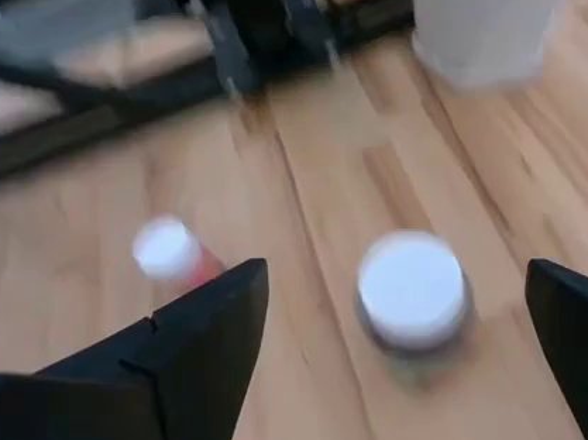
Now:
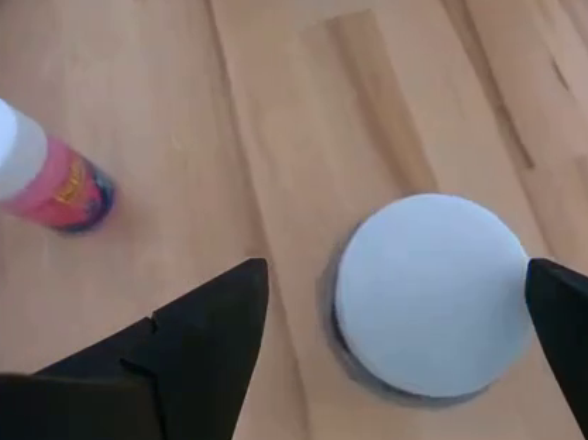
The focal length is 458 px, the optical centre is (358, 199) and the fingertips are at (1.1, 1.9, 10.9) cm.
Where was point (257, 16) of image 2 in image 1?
[315, 157]
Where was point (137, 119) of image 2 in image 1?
[242, 230]
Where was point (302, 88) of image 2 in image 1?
[348, 198]
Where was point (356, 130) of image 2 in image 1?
[386, 221]
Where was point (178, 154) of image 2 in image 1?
[269, 249]
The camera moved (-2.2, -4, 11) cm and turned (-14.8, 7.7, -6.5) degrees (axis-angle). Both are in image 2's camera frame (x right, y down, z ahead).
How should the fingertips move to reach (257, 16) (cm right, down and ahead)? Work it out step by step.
Match in image 1: (315, 157)
Lens distortion: small
Without the rotation = (315, 157) rotated by (14.8, -7.7, 6.5) degrees = (259, 21)
Disparity in y = 21 - 16 = 5 px, too small to triangulate
Estimated depth ≈ 27.8 cm
Right of the camera = (x - centre x) × depth / focal length = (257 - 358) × 27.8 / 458 = -6.1 cm
Down from the camera = (y - centre y) × depth / focal length = (16 - 199) × 27.8 / 458 = -11.1 cm
From the fingertips = (right, down, depth) - fingertips = (-6.1, -11.1, 27.8) - (1.1, 1.9, 10.9) = (-7.2, -13.0, 16.9) cm
Between the fingers? no
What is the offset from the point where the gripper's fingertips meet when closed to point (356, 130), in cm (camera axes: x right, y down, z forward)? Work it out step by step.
Match in image 1: (386, 221)
Lens distortion: small
Without the rotation = (386, 221) rotated by (14.8, -7.7, 6.5) degrees = (328, 101)
Disparity in y = 101 - 130 = -29 px
Pixels from centre = 101 - 199 = -98 px
Depth = (focal length × move down - pixels from centre × move ahead) / disparity = (458 × (-4) - (-98) × 11) / (-29) = (-1832 - (-1078)) / (-29) = -754 / (-29) = 26.0 cm
Right of the camera = (x - centre x) × depth / focal length = (356 - 358) × 26.0 / 458 = -0.1 cm
Down from the camera = (y - centre y) × depth / focal length = (130 - 199) × 26.0 / 458 = -3.9 cm
From the fingertips = (right, down, depth) - fingertips = (-0.1, -3.9, 26.0) - (1.1, 1.9, 10.9) = (-1.2, -5.8, 15.1) cm
Between the fingers? no
